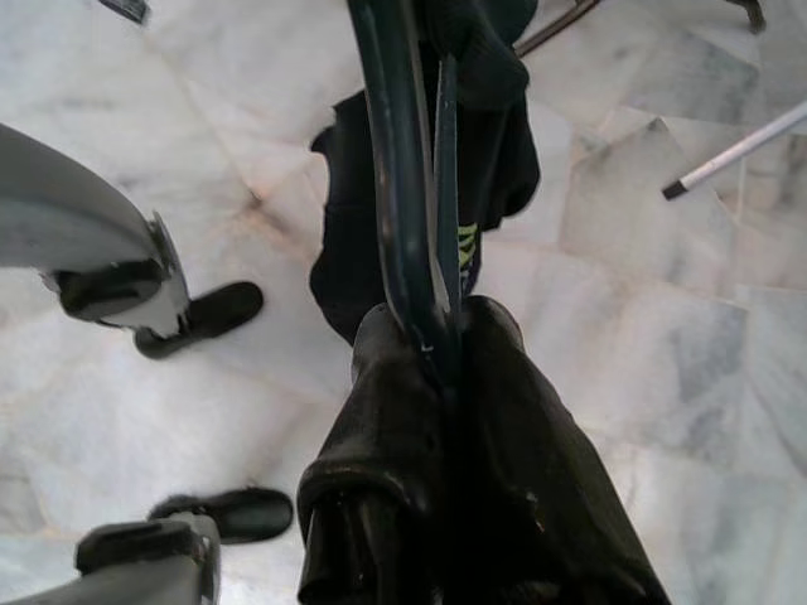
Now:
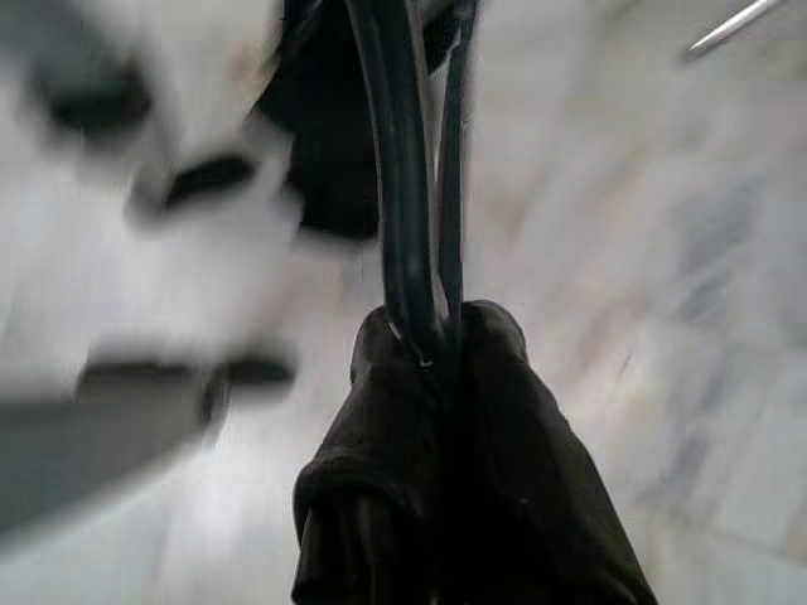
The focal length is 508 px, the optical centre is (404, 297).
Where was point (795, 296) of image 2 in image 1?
[796, 426]
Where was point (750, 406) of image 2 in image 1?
[767, 546]
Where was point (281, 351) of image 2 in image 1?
[279, 492]
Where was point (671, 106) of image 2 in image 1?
[654, 241]
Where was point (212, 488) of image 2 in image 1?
out of view
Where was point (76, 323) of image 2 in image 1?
[69, 465]
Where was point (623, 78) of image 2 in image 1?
[608, 216]
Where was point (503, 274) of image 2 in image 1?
hidden
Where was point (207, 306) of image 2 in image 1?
[205, 446]
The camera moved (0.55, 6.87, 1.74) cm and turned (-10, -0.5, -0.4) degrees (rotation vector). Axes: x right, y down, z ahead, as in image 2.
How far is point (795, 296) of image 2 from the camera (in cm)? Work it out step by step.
Match in image 1: (796, 426)
Lens distortion: small
With the camera's turn undone = (796, 426) rotated by (10, 0.5, 0.4) degrees = (791, 338)
Shift in y = 338 - 296 = 42 px
Pixels from centre = 338 - 297 = 41 px
Depth = (focal length * move down - pixels from centre * move ahead) / shift = (508 * 6.87 - 41 * 1.74) / 42 = (3489.96 - 71.34) / 42 = 3418.62 / 42 = 81.4 cm
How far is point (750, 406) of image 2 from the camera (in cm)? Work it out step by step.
Match in image 1: (767, 546)
Lens distortion: small
With the camera's turn undone = (767, 546) rotated by (10, 0.5, 0.4) degrees = (748, 447)
Shift in y = 447 - 406 = 41 px
Pixels from centre = 447 - 297 = 150 px
Depth = (focal length * move down - pixels from centre * move ahead) / shift = (508 * 6.87 - 150 * 1.74) / 41 = (3489.96 - 261) / 41 = 3228.96 / 41 = 78.8 cm
